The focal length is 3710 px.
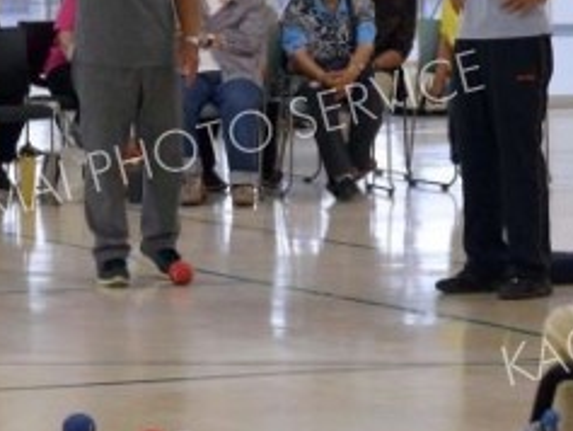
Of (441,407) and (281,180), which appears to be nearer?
(441,407)

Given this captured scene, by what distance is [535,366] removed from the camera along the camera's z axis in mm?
10476

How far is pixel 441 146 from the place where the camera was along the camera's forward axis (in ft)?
66.1

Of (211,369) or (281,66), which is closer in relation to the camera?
(211,369)

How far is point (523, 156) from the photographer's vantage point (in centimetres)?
1206

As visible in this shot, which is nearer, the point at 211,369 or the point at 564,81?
the point at 211,369

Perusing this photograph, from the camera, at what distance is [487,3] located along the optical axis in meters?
12.1

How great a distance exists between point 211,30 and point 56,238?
259cm

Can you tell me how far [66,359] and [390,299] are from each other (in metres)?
1.98

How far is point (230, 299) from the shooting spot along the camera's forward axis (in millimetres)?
12474

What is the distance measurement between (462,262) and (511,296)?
1527 mm

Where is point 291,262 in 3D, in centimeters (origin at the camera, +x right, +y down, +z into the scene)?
(2, 18, 1385)

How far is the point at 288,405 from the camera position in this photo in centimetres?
968

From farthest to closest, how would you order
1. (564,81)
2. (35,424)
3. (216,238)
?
1. (564,81)
2. (216,238)
3. (35,424)

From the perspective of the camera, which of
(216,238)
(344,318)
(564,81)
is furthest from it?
(564,81)

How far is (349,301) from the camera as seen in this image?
12384 mm

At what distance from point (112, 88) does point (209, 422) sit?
3.33 m

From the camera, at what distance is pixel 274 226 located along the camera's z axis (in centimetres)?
1549

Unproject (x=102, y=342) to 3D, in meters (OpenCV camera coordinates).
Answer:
(-0.55, 0.38, 11.16)

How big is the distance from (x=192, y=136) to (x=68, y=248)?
2676 mm

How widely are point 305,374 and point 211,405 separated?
0.76 meters

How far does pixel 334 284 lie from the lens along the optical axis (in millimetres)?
12986

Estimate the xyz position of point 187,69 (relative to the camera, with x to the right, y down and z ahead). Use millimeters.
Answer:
(-335, -495, 12534)
